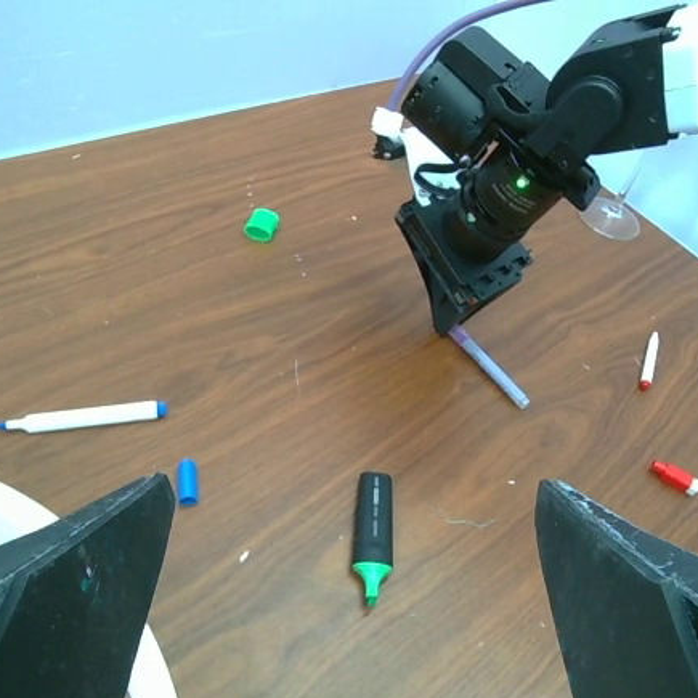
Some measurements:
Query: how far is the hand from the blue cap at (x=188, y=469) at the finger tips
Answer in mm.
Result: About 315 mm
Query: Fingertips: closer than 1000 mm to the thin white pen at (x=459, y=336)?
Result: Yep
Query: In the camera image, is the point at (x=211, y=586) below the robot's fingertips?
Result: Yep
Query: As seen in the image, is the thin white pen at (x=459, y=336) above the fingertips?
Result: Yep
